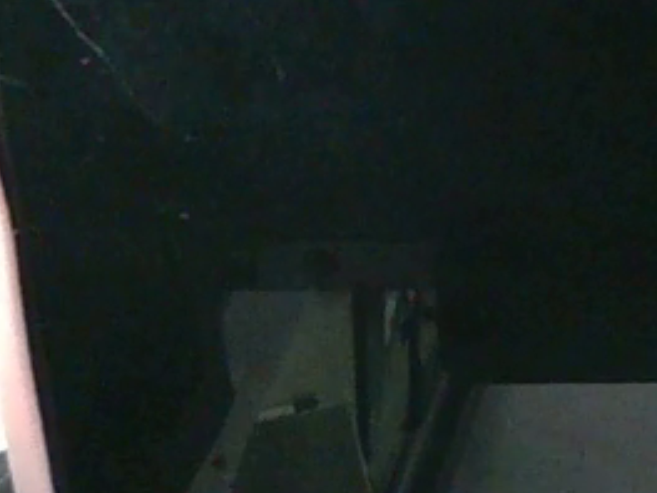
The Euclidean distance from the surface at column 23, row 158 to the surface at column 205, row 148 measures 1.1 centimetres.
As the crow flies, the surface at column 140, row 11 to the surface at column 145, row 267 is 1.7 centimetres.
The distance from the surface at column 566, row 207 to the surface at column 55, row 95 is 3.1 centimetres.
The surface at column 566, row 207 appears at a camera distance of 6.5 centimetres.
